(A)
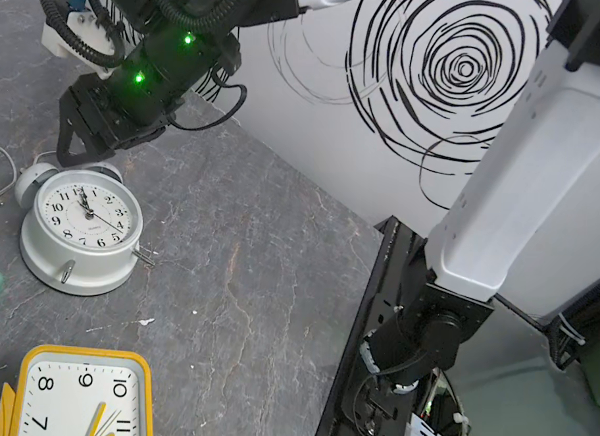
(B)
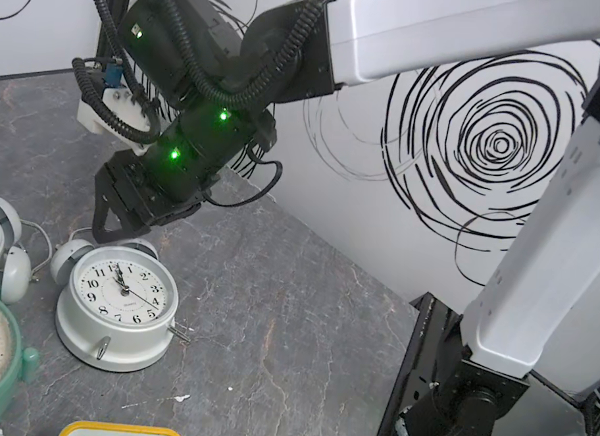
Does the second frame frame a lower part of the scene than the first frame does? no
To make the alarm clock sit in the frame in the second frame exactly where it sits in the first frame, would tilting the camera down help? yes
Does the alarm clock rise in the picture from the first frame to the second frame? no
